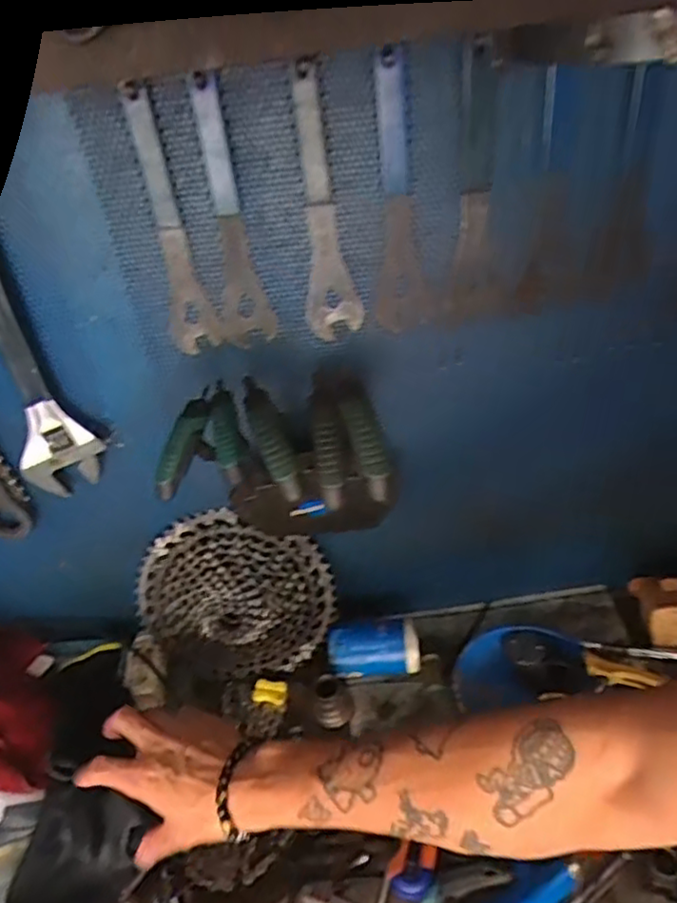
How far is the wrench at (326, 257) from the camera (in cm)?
45.3
